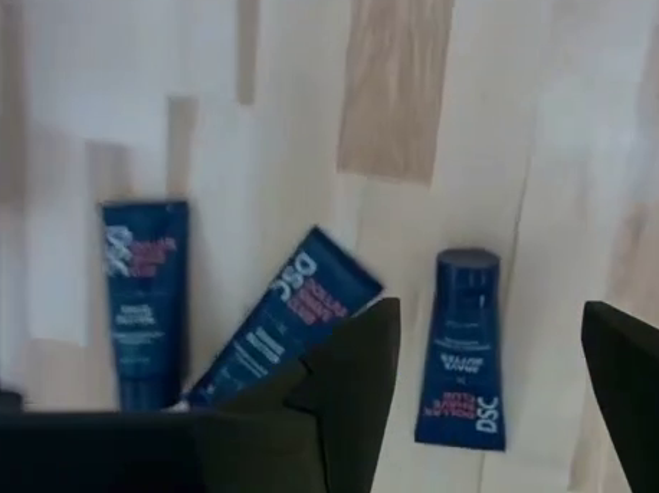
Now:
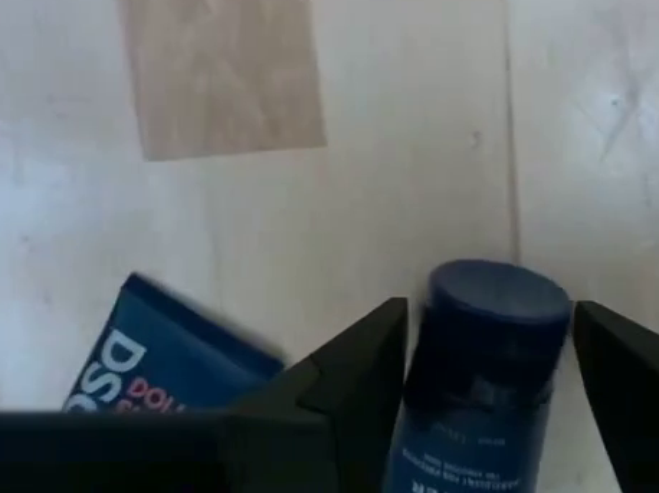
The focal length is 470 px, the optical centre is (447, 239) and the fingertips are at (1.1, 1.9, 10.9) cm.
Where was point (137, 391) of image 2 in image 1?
[309, 285]
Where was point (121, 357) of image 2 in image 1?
[304, 266]
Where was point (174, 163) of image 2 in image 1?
[351, 174]
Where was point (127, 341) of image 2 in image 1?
[308, 259]
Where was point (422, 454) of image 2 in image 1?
[443, 338]
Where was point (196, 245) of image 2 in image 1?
[352, 217]
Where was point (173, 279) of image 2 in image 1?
[335, 233]
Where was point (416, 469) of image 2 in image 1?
[441, 347]
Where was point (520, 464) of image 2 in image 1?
[487, 335]
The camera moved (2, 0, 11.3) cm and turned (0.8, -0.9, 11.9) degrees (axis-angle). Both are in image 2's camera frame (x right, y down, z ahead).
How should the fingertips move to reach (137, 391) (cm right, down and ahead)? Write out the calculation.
In image 1: (309, 285)
Lens distortion: small
Without the rotation = (309, 285) rotated by (-0.8, 0.9, -11.9) degrees = (330, 318)
Parallax in x = 330 - 137 = 193 px
Pixels from centre = 330 - 447 = -117 px
Depth = (focal length · move right - pixels from centre · move ahead) / parallax = (470 · 2 - (-117) · 11.3) / 193 = (940 - (-1322.1)) / 193 = 2262.1 / 193 = 11.7 cm
Right of the camera = (x - centre x) · depth / focal length = (137 - 447) · 11.7 / 470 = -7.7 cm
Down from the camera = (y - centre y) · depth / focal length = (391 - 239) · 11.7 / 470 = 3.8 cm
From the fingertips = (right, down, depth) - fingertips = (-7.7, 3.8, 11.7) - (1.1, 1.9, 10.9) = (-8.8, 1.9, 0.8) cm
Between the fingers? no
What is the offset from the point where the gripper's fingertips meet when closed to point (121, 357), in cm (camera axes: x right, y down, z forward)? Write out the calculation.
In image 1: (304, 266)
Lens distortion: small
Without the rotation = (304, 266) rotated by (-0.8, 0.9, -11.9) degrees = (321, 300)
Parallax in x = 321 - 121 = 200 px
Pixels from centre = 321 - 447 = -126 px
Depth = (focal length · move right - pixels from centre · move ahead) / parallax = (470 · 2 - (-126) · 11.3) / 200 = (940 - (-1423.8)) / 200 = 2363.8 / 200 = 11.8 cm
Right of the camera = (x - centre x) · depth / focal length = (121 - 447) · 11.8 / 470 = -8.2 cm
Down from the camera = (y - centre y) · depth / focal length = (357 - 239) · 11.8 / 470 = 3.0 cm
From the fingertips = (right, down, depth) - fingertips = (-8.2, 3.0, 11.8) - (1.1, 1.9, 10.9) = (-9.3, 1.1, 0.9) cm
Between the fingers? no
